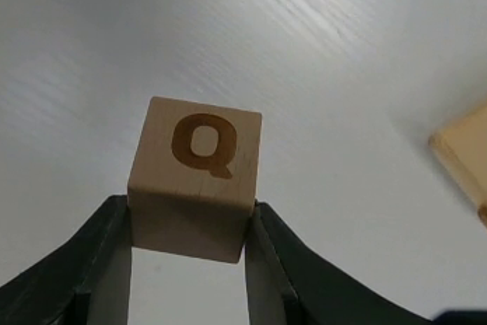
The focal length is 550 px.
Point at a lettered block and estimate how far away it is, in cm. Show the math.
Location: (193, 177)
Edges: (181, 253), (205, 105)
Span in the image = √((205 − 181)² + (253 − 105)²) = 150 px
Actual span ≈ 4.0 cm
Distance from the camera = focal length × actual span / span in the image = 550 × 4.0 / 150 = 14.7 cm
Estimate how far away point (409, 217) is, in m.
0.312
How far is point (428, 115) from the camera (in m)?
0.282
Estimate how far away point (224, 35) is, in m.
0.258
